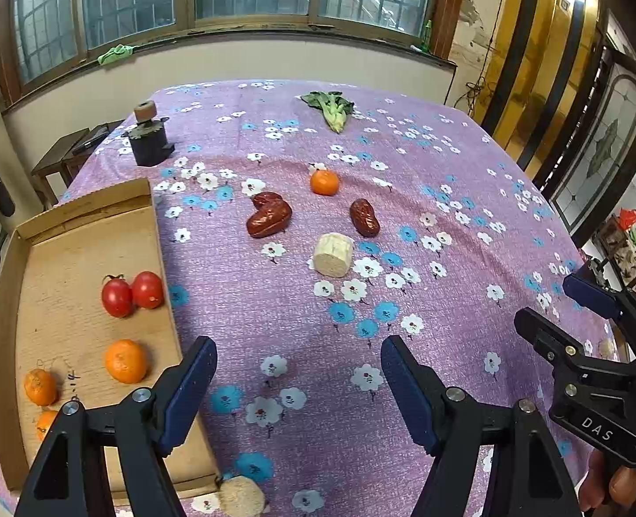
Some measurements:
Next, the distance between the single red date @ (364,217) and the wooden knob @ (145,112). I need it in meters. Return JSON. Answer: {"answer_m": 0.327}
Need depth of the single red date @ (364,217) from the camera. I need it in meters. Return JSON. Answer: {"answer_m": 0.275}
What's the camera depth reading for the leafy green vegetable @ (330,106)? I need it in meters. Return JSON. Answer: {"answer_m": 0.457}
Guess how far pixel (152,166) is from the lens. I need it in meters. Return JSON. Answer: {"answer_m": 0.329}
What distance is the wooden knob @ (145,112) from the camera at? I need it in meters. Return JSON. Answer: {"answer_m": 0.280}
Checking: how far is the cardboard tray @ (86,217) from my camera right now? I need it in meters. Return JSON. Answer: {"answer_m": 0.233}
